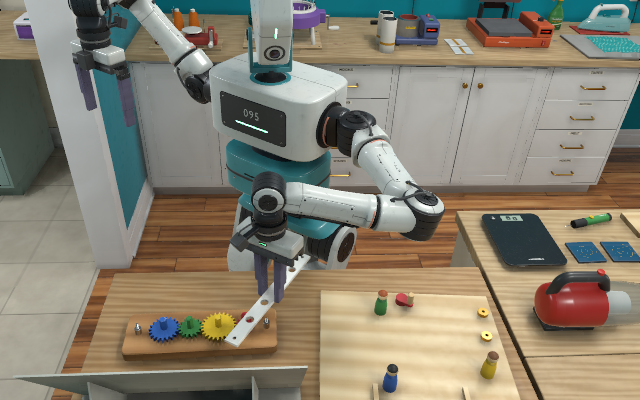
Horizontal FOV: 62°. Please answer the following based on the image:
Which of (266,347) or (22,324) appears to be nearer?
(266,347)

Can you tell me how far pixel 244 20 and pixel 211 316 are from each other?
220.3 cm

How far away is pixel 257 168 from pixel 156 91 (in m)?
1.462

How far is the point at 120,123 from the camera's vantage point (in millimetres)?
2475

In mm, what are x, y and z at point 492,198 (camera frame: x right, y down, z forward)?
(1023, -9, 3164)

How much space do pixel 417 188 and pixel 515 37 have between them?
204.2 centimetres

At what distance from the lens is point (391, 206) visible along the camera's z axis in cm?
99.7

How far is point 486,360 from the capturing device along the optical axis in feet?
3.548

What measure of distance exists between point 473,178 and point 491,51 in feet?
2.374

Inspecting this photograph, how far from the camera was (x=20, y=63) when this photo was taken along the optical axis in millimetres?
2973

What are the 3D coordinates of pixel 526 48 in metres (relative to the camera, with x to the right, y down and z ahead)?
(1.076, -0.790, 2.780)

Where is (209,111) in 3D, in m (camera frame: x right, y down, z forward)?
(-0.561, -0.450, 2.710)

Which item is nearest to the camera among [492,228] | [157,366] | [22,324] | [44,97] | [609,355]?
[157,366]

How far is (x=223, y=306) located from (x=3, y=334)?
1.489 metres

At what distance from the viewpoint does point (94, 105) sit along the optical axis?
4.317 ft

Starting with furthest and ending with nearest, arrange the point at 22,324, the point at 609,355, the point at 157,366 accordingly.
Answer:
the point at 22,324 > the point at 609,355 > the point at 157,366

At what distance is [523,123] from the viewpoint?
9.452 feet

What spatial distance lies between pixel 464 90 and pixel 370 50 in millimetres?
530

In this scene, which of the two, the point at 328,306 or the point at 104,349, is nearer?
the point at 104,349

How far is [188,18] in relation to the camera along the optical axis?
295.4cm

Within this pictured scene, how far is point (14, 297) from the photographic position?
7.790 feet

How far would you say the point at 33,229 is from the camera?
2.760 metres
